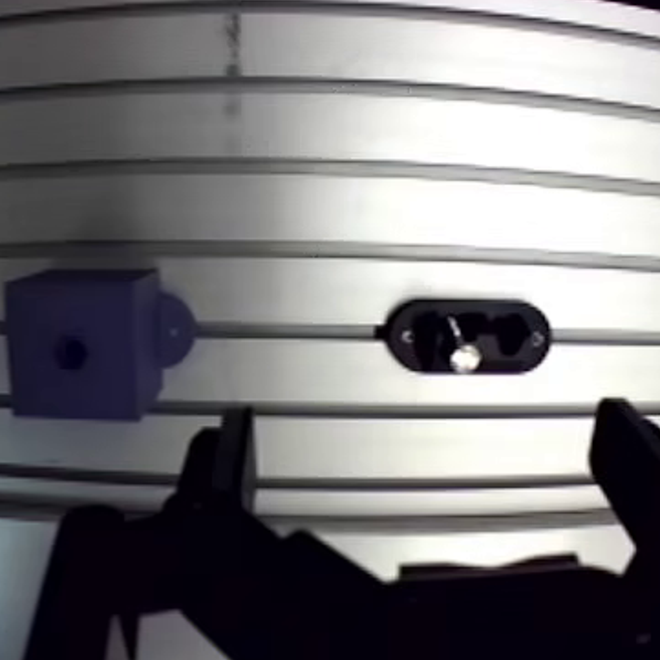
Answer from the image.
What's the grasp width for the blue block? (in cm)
7.9

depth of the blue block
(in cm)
35.6

